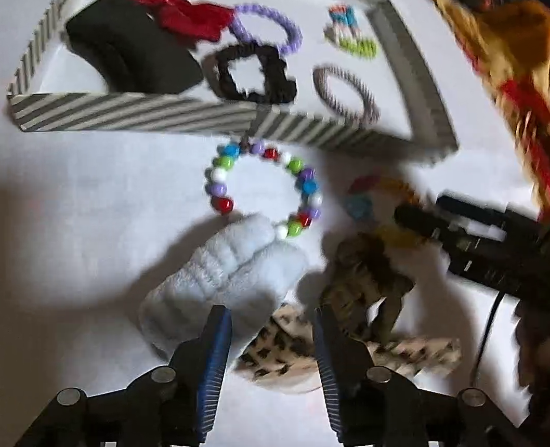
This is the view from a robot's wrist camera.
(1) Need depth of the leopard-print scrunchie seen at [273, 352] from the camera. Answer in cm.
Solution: 14.4
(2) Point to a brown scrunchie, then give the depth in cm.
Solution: [367, 284], 17.9 cm
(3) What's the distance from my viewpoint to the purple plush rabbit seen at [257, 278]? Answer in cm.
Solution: not in frame
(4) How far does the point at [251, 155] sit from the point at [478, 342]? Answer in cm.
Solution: 25.4
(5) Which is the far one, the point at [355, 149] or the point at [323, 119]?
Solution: point at [355, 149]
